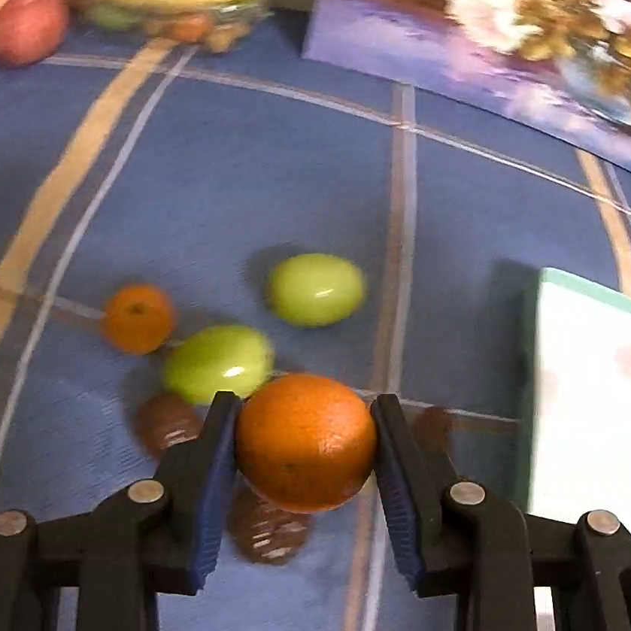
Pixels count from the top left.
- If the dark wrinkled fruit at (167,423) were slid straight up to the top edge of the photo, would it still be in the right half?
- No
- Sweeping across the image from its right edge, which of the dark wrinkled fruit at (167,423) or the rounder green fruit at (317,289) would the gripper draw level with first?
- The rounder green fruit
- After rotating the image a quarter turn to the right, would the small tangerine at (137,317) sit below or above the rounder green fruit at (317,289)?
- Above
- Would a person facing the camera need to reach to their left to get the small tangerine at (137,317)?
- No
